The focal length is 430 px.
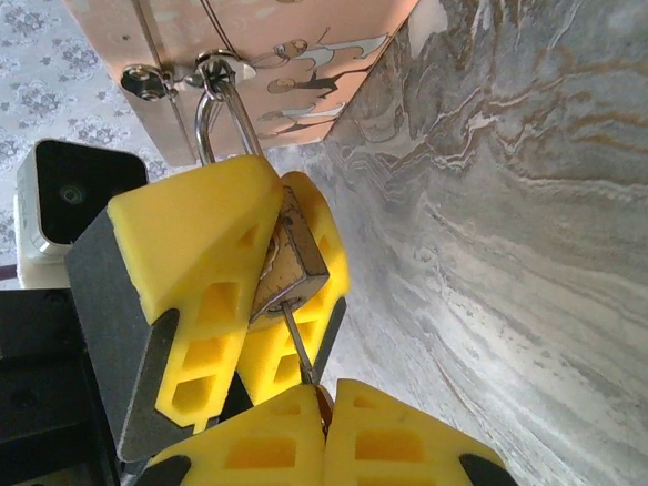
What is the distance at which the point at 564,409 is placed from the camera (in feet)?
0.302

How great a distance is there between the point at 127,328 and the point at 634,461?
0.101m

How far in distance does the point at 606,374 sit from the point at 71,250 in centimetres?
12.9

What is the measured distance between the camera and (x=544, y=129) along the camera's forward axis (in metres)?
0.083

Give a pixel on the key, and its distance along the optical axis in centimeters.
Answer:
(297, 346), 10.8 centimeters

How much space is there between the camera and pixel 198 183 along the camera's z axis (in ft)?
0.318

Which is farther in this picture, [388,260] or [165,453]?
[388,260]

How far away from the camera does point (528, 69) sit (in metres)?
0.084

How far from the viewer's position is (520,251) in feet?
0.316

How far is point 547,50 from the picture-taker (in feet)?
0.257

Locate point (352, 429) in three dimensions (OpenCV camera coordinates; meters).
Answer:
(0.005, 0.031, 0.071)

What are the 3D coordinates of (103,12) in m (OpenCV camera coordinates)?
(-0.047, -0.049, 0.092)

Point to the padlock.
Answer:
(287, 267)

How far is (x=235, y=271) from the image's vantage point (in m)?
0.094

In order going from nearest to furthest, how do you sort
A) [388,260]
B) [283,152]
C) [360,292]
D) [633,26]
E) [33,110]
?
1. [633,26]
2. [388,260]
3. [360,292]
4. [283,152]
5. [33,110]

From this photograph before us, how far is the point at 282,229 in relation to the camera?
98mm

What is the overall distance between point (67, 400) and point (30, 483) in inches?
0.79

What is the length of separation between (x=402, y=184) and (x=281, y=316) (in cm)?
7.0

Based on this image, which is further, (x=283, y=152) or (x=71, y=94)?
(x=71, y=94)
